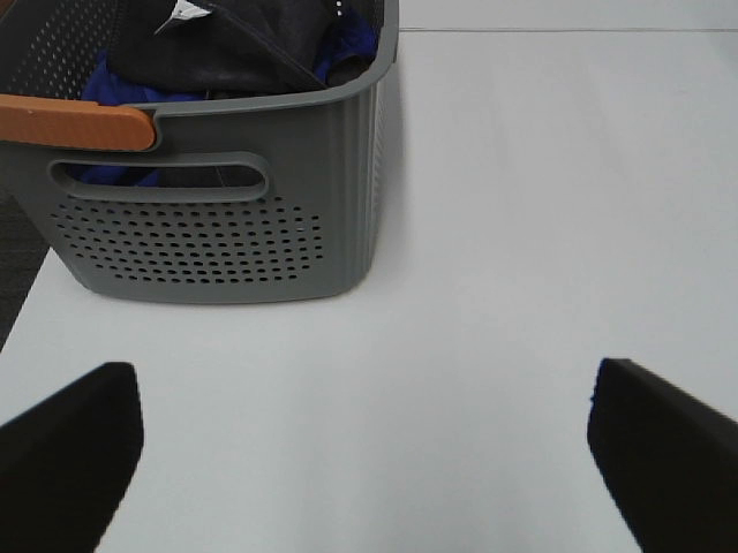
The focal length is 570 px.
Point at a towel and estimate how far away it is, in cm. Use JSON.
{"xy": [236, 47], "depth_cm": 43.2}
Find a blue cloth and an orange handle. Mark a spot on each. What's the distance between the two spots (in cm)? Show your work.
Blue cloth: pixel (110, 81), depth ≈ 46.6 cm
Orange handle: pixel (75, 121), depth ≈ 28.2 cm
Gap across the image ≈ 9.9 cm
Depth gap = 46.6 - 28.2 = 18.4 cm
Total distance = √(gap across the image² + depth gap²) = √(9.9² + 18.4²) = 20.9 cm
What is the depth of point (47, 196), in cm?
34.2
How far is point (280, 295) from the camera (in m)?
0.423
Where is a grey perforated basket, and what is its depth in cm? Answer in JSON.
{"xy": [220, 242], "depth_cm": 36.9}
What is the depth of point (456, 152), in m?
0.552
